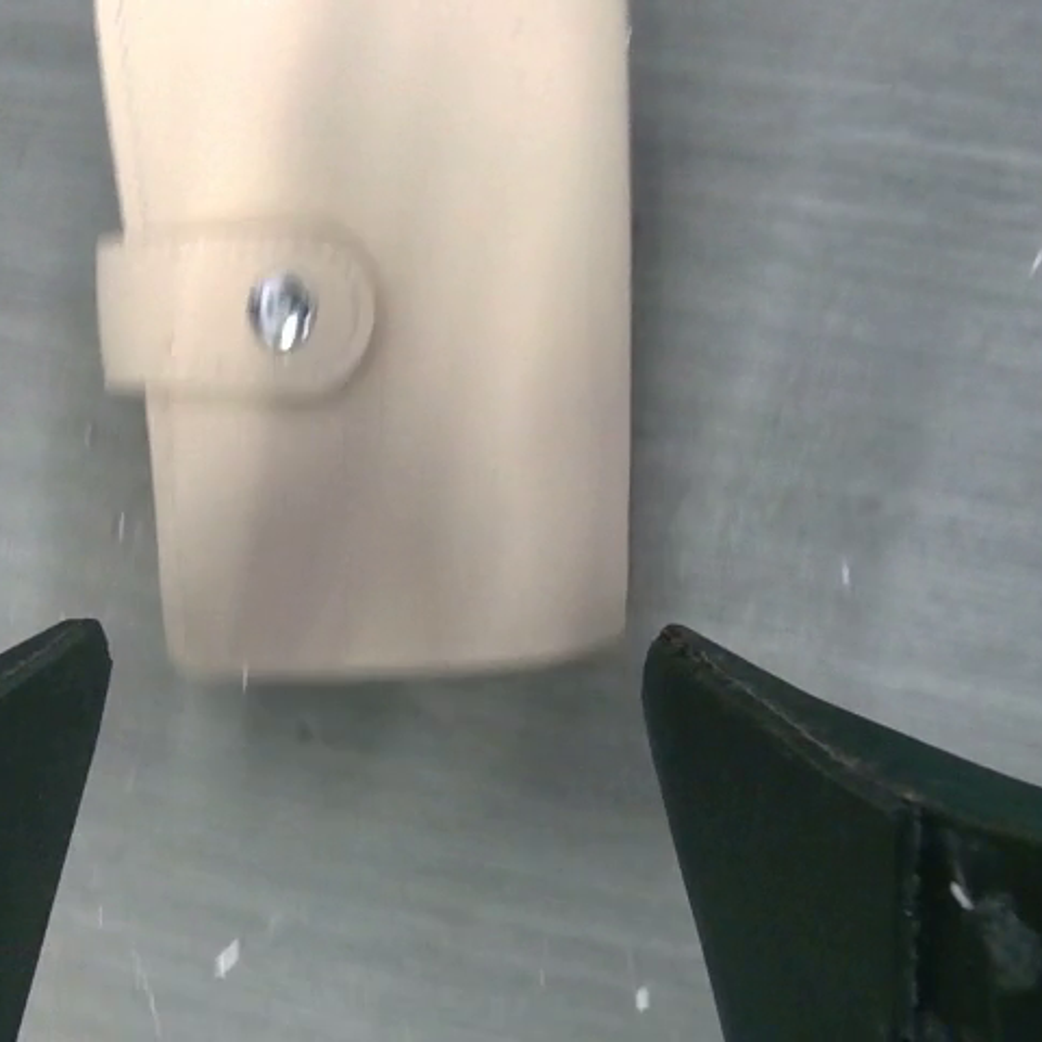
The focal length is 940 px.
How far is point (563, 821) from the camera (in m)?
0.17
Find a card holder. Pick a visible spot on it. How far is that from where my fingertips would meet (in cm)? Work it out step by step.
Where the fingertips would meet: pixel (366, 647), depth ≈ 14.9 cm
Card holder: pixel (411, 478), depth ≈ 13.3 cm
Forward = object depth − fingertip depth = 13.3 − 14.9 = -1.6 cm
Right of the fingertips ≈ 0.7 cm
Down from the fingertips ≈ -2.6 cm
Total distance = √(forward² + right² + down²) = √((-1.6)² + 0.7² + (-2.6)²) = 3.1 cm
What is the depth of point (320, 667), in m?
0.14
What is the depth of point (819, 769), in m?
0.09
